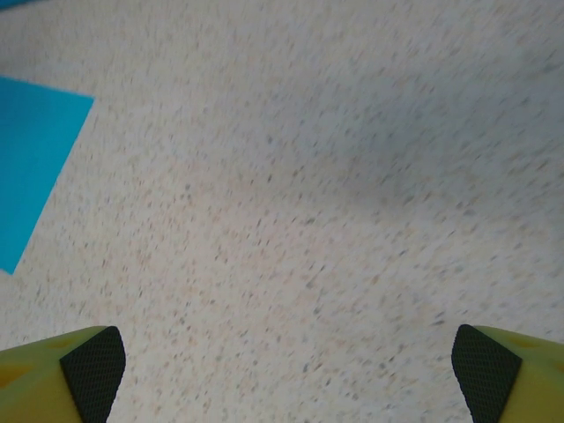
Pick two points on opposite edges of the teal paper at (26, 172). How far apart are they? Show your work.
Physical size ~ 19.7 cm
Endpoints: (5, 269), (46, 88)
Size in pixels = sqrt((46 - 5)**2 + (269 - 88)**2) = 186 px
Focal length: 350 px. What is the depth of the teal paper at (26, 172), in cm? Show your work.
Distance = focal length * physical size / size in pixels = 350 * 19.7 / 186 = 37.1 cm
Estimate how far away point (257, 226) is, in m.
0.26
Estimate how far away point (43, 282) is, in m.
0.31
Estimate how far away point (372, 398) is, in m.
0.20
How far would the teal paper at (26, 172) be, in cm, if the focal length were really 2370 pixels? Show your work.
Distance = focal length * physical size / size in pixels = 2370 * 19.7 / 186 = 251.0 cm
